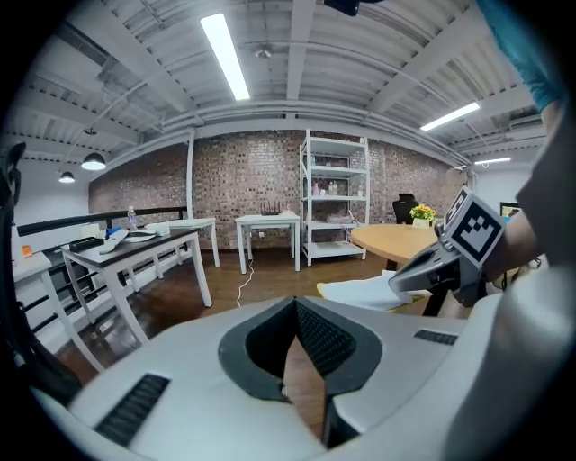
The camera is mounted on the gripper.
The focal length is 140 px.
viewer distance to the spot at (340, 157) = 94 inches
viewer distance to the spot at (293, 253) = 90 inches
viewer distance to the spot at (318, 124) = 89 inches
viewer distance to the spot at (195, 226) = 54 inches
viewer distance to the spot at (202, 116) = 69 inches
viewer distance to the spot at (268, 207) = 97 inches
